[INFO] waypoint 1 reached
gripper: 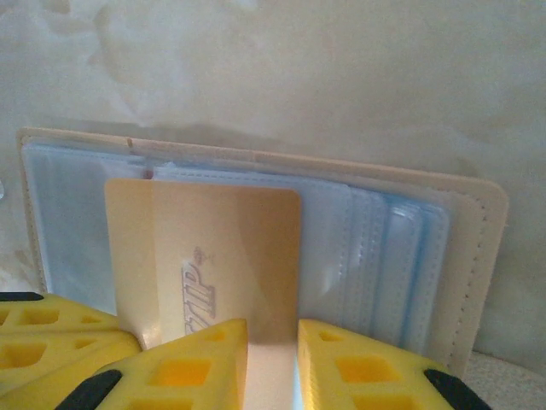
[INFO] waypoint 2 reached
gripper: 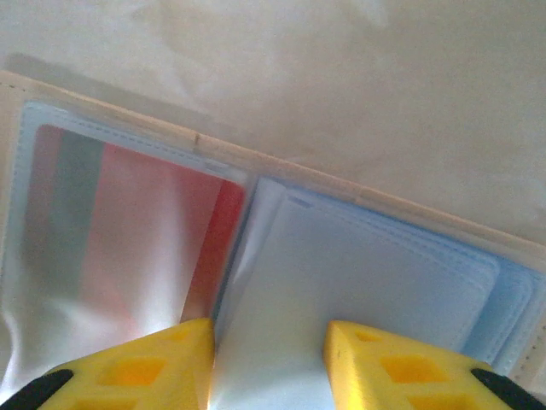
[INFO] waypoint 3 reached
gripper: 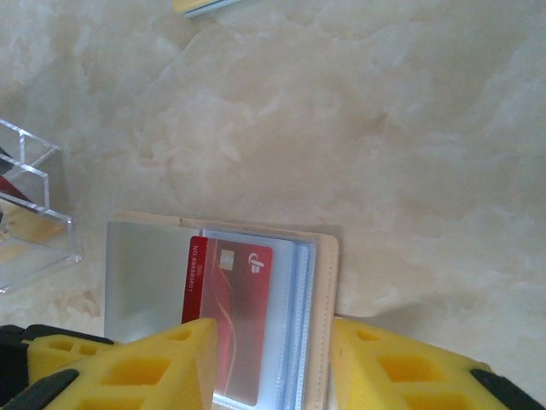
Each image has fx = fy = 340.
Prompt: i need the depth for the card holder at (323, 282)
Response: Estimated at 0.18 metres.

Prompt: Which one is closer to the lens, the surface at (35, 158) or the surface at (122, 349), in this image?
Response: That's the surface at (122, 349).

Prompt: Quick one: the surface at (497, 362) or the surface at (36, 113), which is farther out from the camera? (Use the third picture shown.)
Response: The surface at (36, 113) is farther.

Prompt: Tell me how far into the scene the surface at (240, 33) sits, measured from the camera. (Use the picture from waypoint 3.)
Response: Around 0.21 metres.

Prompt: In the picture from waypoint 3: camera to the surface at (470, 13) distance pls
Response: Estimated at 0.16 metres.

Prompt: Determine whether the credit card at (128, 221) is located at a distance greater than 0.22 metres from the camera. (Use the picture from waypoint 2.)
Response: No

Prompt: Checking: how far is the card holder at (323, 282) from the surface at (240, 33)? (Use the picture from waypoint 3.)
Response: About 0.16 metres.

